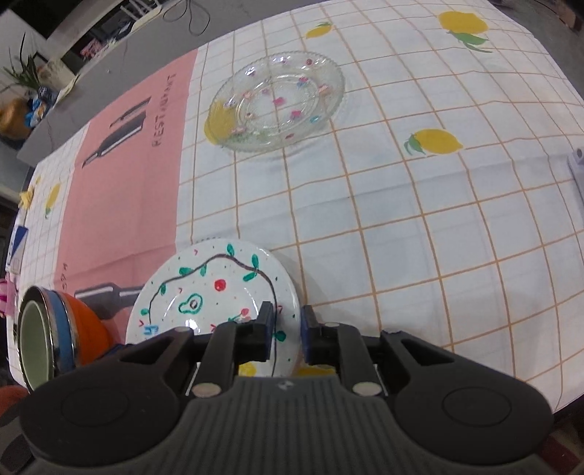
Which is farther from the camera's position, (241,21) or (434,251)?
(241,21)

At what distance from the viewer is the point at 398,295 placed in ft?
0.58

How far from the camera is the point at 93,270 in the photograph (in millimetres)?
287

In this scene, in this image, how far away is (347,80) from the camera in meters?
0.24

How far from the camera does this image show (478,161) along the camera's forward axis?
7.00 inches

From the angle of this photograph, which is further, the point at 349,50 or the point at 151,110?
the point at 151,110

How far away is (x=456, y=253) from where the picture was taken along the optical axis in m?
0.17

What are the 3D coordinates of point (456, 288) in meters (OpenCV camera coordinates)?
(0.118, 0.029, 0.163)

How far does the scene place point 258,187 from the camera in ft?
0.77

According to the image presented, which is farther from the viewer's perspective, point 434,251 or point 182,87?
point 182,87

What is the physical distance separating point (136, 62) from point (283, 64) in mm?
1385

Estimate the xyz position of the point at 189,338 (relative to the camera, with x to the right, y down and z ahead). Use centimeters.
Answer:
(-3.3, 3.0, 8.3)

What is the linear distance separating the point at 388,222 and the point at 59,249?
0.48 m

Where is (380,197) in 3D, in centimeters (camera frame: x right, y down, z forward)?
(7.1, -3.7, 19.9)

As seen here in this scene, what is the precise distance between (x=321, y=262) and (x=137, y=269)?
193 mm

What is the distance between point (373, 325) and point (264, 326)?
0.341ft

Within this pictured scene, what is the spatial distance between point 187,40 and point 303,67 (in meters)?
1.25

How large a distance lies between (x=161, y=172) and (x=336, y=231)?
214 millimetres

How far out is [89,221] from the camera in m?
0.32

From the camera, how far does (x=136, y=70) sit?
111.2 centimetres

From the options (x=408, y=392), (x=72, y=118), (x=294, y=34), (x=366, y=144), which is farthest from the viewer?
(x=72, y=118)

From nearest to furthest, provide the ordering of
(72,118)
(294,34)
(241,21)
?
(294,34)
(241,21)
(72,118)

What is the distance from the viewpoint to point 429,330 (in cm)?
16.3
